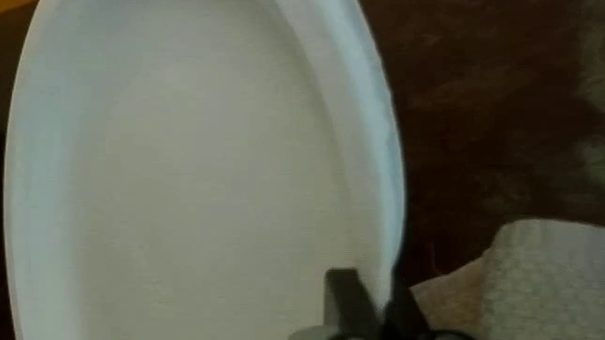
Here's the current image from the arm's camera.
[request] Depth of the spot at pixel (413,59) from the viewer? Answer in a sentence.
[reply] I'd say 301 mm.
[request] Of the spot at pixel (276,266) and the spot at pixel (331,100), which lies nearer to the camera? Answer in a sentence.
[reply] That would be the spot at pixel (331,100).
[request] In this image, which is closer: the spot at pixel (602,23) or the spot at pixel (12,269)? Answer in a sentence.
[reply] The spot at pixel (602,23) sits closer.
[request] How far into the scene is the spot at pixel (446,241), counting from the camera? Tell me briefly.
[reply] Close to 275 mm.
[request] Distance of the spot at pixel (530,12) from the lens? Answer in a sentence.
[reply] I'd say 278 mm.
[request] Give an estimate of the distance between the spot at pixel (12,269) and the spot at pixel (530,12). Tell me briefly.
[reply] Around 247 mm, point to point.
